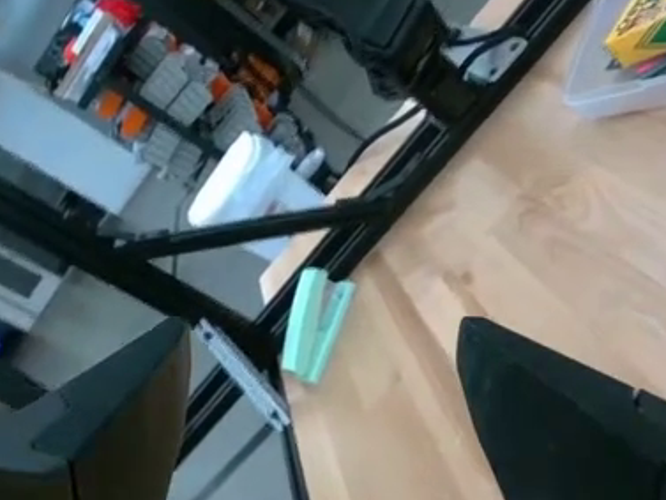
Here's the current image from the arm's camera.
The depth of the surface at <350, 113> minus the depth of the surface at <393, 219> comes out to 248.2 cm.
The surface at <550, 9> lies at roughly 59.3 cm from the camera.
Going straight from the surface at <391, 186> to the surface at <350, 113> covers 257.8 cm.
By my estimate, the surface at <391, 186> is 63.4 cm from the camera.
